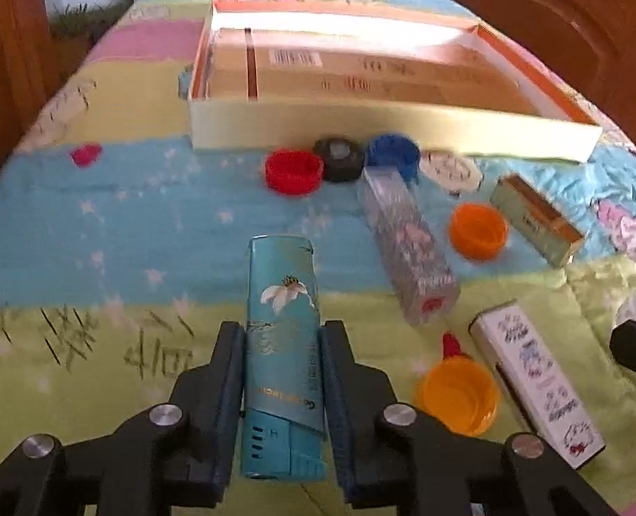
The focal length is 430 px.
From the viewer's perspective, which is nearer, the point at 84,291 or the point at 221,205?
the point at 84,291

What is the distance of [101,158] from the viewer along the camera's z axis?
0.216m

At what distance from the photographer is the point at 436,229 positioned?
0.692 ft

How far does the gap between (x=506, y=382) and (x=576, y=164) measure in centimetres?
20.4

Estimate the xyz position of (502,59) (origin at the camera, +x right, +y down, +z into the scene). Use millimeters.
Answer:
(195, -200, 374)

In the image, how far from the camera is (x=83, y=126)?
23.6 cm

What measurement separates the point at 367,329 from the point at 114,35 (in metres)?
0.391

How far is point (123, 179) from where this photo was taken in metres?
0.206

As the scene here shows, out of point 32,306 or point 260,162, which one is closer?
point 32,306

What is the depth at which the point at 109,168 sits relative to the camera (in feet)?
0.693

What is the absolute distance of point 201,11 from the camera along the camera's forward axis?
0.434 meters

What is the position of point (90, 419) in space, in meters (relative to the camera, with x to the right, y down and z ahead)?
(-0.076, 0.058, 0.123)

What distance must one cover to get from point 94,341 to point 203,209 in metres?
0.085

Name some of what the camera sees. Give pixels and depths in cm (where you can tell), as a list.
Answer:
- teal lighter (282, 322): 11.7 cm
- white patterned box (537, 381): 14.6 cm
- shallow open cardboard tray (381, 120): 23.5 cm
- gold box (537, 219): 20.6 cm
- clear tube box (406, 246)

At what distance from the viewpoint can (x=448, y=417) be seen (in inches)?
5.42

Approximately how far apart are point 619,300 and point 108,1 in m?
2.157

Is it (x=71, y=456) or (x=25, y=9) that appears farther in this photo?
(x=25, y=9)

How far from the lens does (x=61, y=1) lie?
148.4cm
